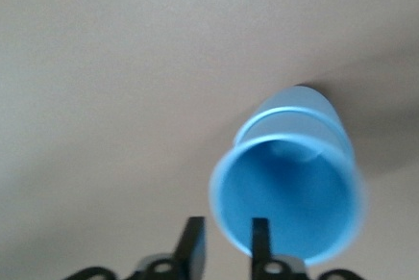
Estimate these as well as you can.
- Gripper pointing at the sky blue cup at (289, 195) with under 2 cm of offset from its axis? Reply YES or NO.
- NO
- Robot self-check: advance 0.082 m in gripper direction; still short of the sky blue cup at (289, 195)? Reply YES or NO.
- YES
